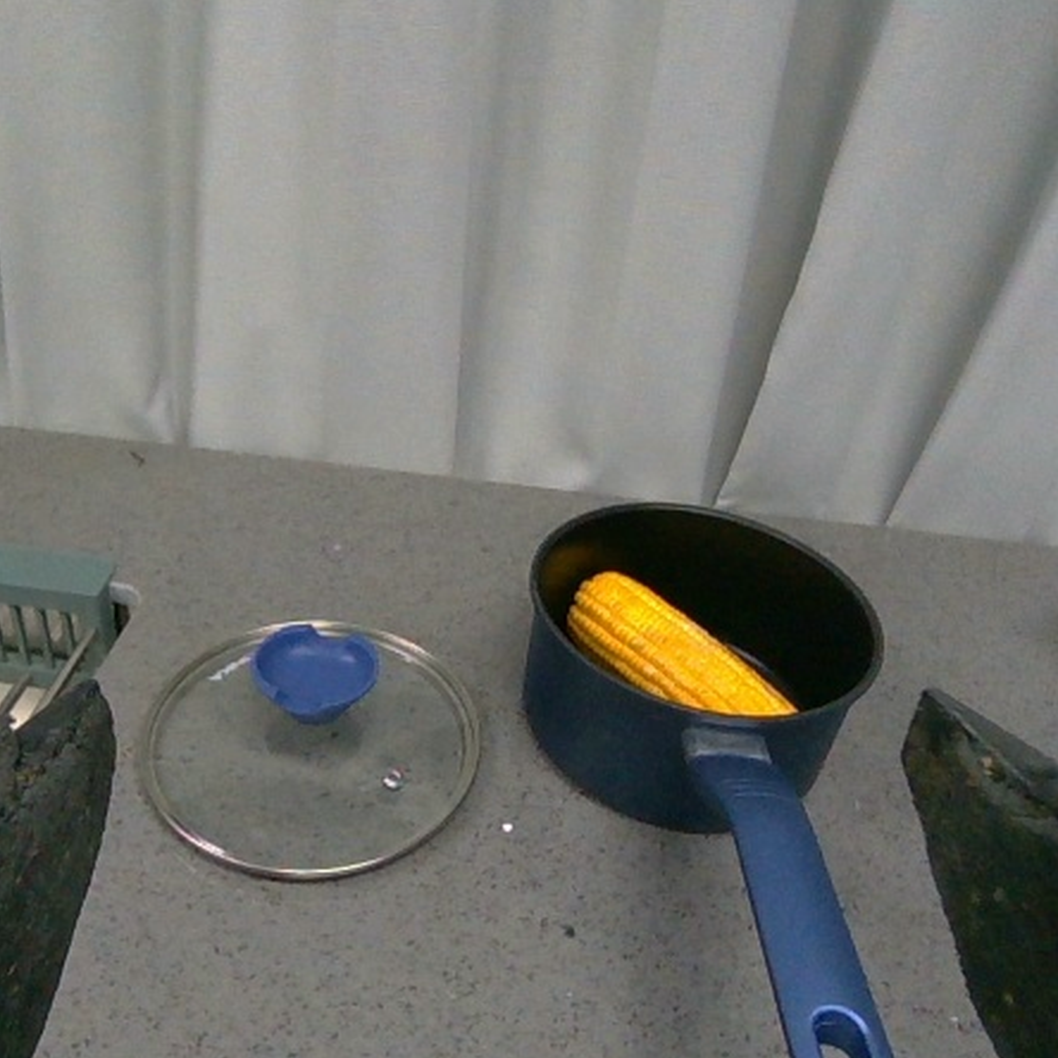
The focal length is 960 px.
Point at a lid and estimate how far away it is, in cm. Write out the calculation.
Position in the image: (310, 749)
Endpoints: (141, 750), (477, 750)
Size in pixels = 477 − 141 = 336 px
Real size ≈ 16.7 cm
Distance = focal length × real size / size in pixels = 960 × 16.7 / 336 = 47.7 cm
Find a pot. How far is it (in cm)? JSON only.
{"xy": [682, 768], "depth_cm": 41.6}
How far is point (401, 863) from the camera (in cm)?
42.5
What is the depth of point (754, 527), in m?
0.518
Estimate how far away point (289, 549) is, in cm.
63.0
